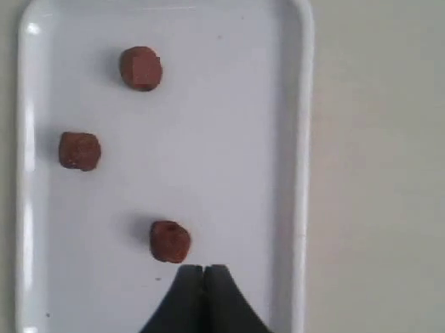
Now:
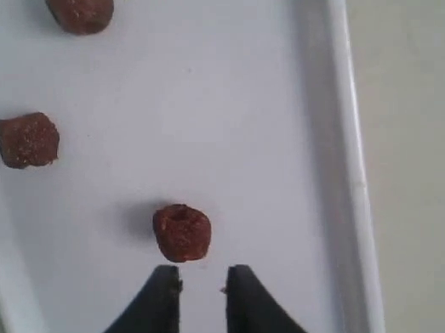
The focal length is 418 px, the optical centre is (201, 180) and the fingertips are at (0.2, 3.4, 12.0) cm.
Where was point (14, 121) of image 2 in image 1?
[75, 134]
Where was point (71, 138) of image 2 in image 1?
[108, 157]
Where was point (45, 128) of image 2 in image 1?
[93, 145]
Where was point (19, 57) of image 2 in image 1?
[90, 94]
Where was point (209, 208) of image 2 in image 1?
[191, 228]
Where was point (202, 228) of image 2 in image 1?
[184, 240]
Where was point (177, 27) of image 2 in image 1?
[199, 99]
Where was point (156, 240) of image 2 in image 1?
[149, 242]
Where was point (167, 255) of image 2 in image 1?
[154, 254]
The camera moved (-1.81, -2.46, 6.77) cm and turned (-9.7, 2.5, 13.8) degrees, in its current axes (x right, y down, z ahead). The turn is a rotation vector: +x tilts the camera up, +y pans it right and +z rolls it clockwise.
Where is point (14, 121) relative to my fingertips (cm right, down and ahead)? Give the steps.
Same point in image 1: (75, 134)
Lens distortion: small
Corrected for the turn = (75, 134) rotated by (9.7, -2.5, -13.8) degrees = (35, 95)
Disparity in y = 95 - 121 = -26 px
Pixels from centre = 95 - 180 = -85 px
Depth = (focal length · move down - pixels from centre · move ahead) / disparity = (418 · (-2.46) - (-85) · 6.77) / (-26) = (-1028.28 - (-575.45)) / (-26) = -452.83 / (-26) = 17.4 cm
Right of the camera = (x - centre x) · depth / focal length = (14 - 201) · 17.4 / 418 = -7.8 cm
Down from the camera = (y - centre y) · depth / focal length = (121 - 180) · 17.4 / 418 = -2.5 cm
Offset = (right, down, depth) - fingertips = (-7.8, -2.5, 17.4) - (0.2, 3.4, 12.0) = (-8.0, -5.9, 5.4) cm
Between the fingers? no
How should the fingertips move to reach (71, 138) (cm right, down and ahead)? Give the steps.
Same point in image 1: (108, 157)
Lens distortion: small
Corrected for the turn = (108, 157) rotated by (9.7, -2.5, -13.8) degrees = (75, 111)
Disparity in y = 111 - 138 = -27 px
Pixels from centre = 111 - 180 = -69 px
Depth = (focal length · move down - pixels from centre · move ahead) / disparity = (418 · (-2.46) - (-69) · 6.77) / (-27) = (-1028.28 - (-467.13)) / (-27) = -561.15 / (-27) = 20.8 cm
Right of the camera = (x - centre x) · depth / focal length = (71 - 201) · 20.8 / 418 = -6.5 cm
Down from the camera = (y - centre y) · depth / focal length = (138 - 180) · 20.8 / 418 = -2.1 cm
Offset = (right, down, depth) - fingertips = (-6.5, -2.1, 20.8) - (0.2, 3.4, 12.0) = (-6.7, -5.5, 8.8) cm
Between the fingers? no
